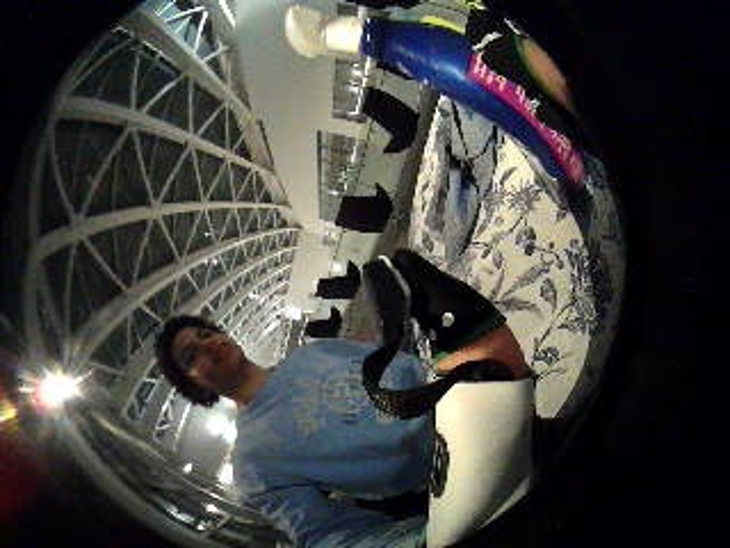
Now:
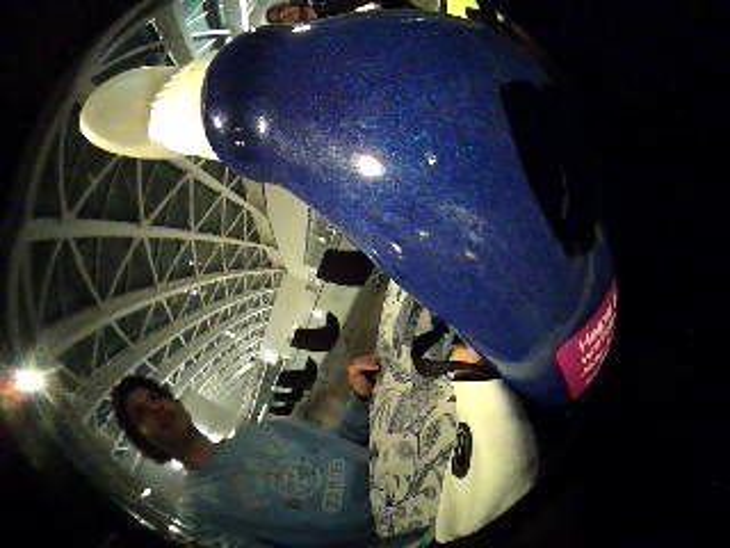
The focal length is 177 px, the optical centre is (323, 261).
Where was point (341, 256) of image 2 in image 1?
[358, 202]
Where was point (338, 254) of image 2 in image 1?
[356, 200]
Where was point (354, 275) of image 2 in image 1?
[373, 219]
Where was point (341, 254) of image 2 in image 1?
[358, 200]
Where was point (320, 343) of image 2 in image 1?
[343, 291]
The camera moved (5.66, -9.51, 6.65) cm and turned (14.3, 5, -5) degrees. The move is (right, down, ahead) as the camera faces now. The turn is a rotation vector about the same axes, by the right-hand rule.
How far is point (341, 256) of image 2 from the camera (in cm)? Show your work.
In image 1: (358, 202)
Lens distortion: small
Corrected for the turn = (358, 202) rotated by (-14.3, -5, 5) degrees = (344, 251)
Parallax in y = 251 - 256 = -5 px, too small to triangulate
Depth ≈ 243.4 cm
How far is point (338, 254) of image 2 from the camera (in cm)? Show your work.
In image 1: (356, 200)
Lens distortion: small
Corrected for the turn = (356, 200) rotated by (-14.3, -5, 5) degrees = (342, 249)
Parallax in y = 249 - 254 = -5 px, too small to triangulate
Depth ≈ 242.8 cm
